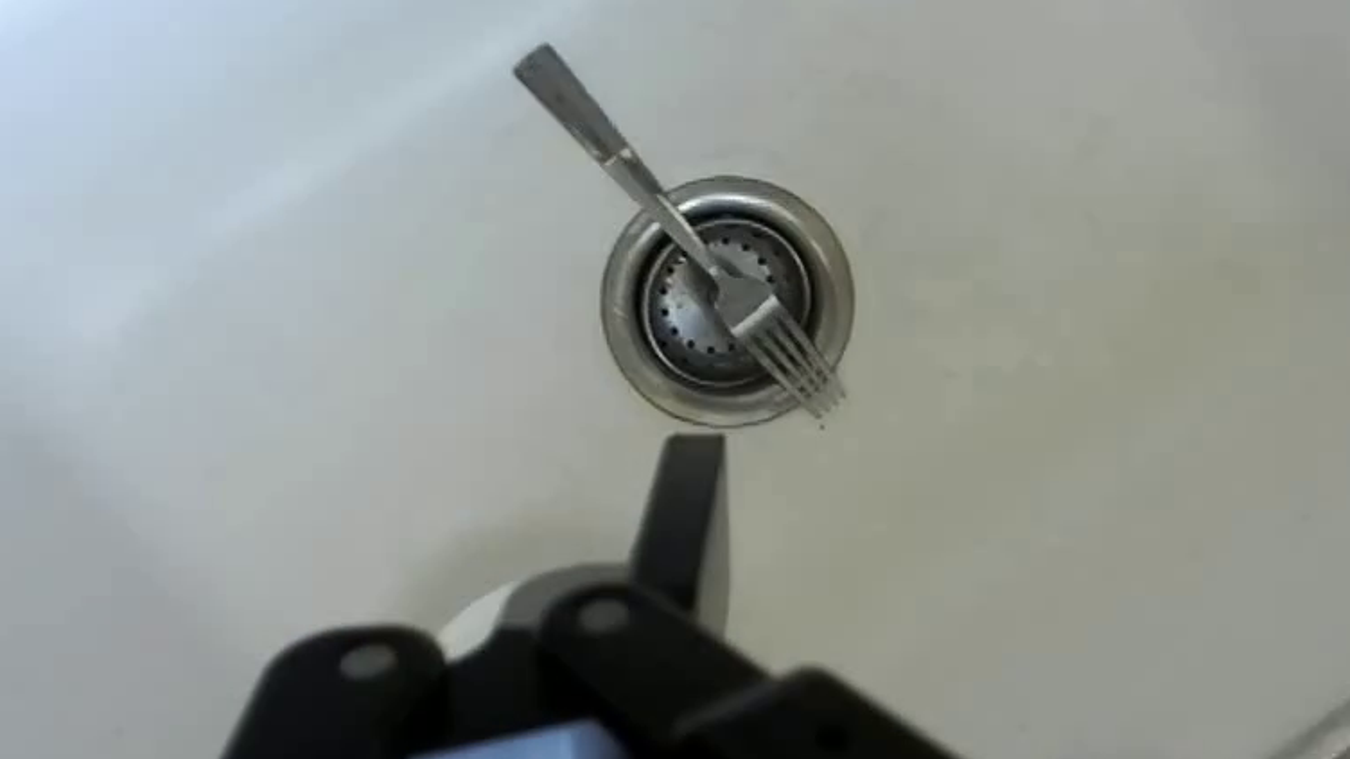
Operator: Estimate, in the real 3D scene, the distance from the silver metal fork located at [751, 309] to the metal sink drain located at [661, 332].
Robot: I get 1.6 inches.
